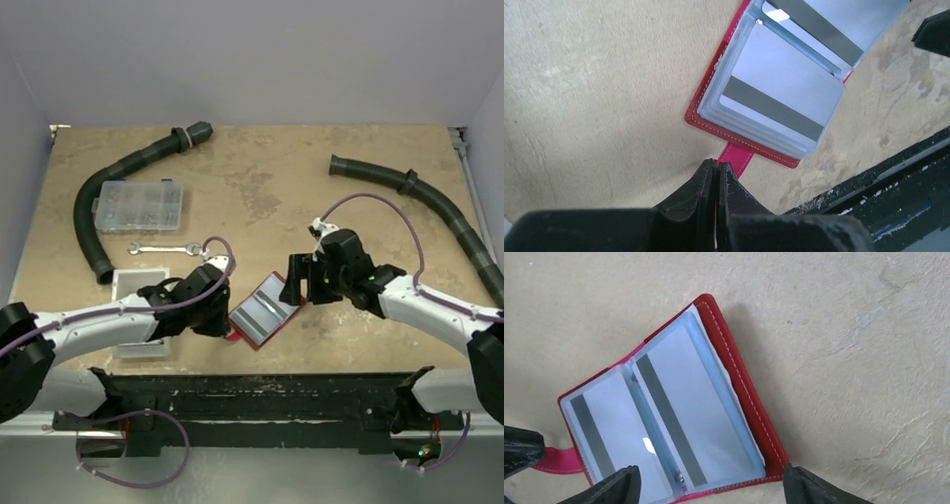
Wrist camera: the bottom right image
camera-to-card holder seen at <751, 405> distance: 6.8 inches
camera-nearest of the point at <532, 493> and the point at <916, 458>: the point at <916, 458>
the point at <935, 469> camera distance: 6.1 inches
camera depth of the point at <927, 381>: 6.1 inches
